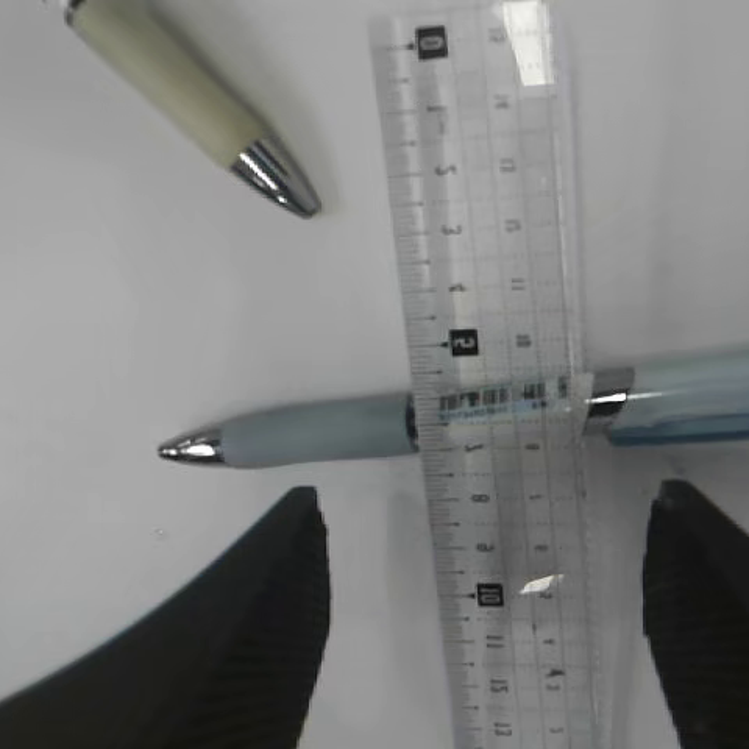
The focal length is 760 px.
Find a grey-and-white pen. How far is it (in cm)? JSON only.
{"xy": [124, 31], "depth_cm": 14.0}
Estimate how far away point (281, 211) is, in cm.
15.4
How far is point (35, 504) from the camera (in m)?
0.17
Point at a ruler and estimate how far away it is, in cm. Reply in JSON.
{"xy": [472, 81], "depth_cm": 12.8}
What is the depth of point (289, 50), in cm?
14.9
